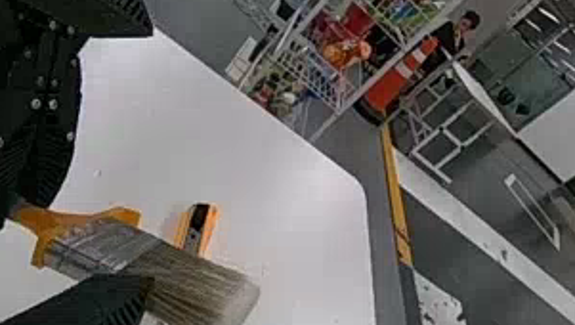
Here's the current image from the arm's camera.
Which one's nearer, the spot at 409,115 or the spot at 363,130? The spot at 363,130
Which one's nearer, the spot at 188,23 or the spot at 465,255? The spot at 188,23
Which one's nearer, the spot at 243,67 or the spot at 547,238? The spot at 243,67
